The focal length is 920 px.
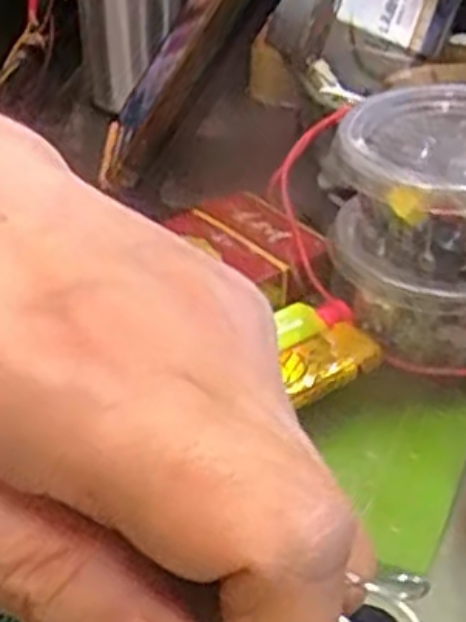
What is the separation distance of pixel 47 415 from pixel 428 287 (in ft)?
0.654

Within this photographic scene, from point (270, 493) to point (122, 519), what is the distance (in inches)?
0.92

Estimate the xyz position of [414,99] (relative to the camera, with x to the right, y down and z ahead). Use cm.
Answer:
(6.7, -7.7, 34.7)

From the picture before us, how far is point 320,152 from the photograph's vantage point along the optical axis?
16.42 inches

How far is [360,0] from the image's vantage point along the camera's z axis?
40.1 centimetres

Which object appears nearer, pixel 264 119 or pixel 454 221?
pixel 454 221

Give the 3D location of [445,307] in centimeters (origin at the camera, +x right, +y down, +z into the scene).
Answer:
(7.1, -0.1, 30.6)

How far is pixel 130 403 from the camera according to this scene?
0.434ft

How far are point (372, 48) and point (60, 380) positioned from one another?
0.305 meters

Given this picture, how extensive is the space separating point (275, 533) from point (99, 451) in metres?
0.028

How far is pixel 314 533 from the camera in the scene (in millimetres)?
123

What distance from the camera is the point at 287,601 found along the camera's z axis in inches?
4.91

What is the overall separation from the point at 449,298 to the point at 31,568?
0.197 metres

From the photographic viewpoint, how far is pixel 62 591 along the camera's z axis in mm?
140

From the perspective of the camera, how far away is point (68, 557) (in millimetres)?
141

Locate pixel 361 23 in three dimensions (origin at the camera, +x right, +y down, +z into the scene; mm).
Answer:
(55, -119, 400)

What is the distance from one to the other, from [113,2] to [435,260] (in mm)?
260

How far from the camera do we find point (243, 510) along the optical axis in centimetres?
12.4

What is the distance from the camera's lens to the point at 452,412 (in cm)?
34.7
